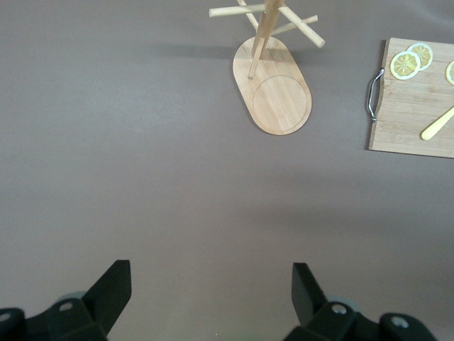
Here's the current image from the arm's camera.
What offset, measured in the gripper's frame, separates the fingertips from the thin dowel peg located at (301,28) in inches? 3.9 to the right, 8.9 up, 7.6 forward
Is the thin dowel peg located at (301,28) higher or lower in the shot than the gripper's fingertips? higher
